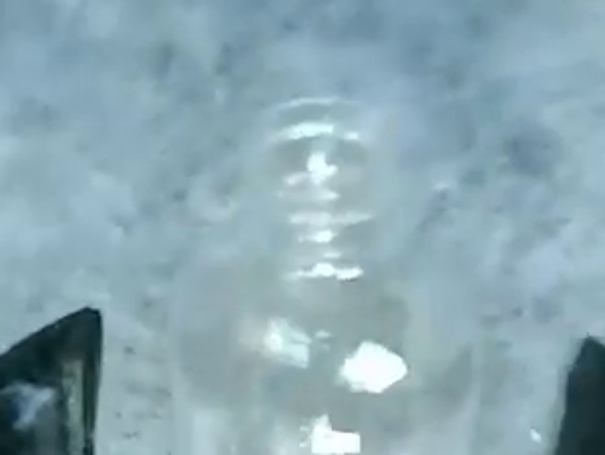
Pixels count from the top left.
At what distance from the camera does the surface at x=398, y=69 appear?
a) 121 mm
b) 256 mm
a
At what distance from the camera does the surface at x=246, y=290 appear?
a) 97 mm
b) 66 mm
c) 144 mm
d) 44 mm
c
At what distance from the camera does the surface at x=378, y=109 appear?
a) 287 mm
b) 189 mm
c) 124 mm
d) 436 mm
c
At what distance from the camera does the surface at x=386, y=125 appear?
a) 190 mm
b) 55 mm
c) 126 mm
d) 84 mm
c
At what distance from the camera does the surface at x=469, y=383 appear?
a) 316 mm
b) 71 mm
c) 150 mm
c
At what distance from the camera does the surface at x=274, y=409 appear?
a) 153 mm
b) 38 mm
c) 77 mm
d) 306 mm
a
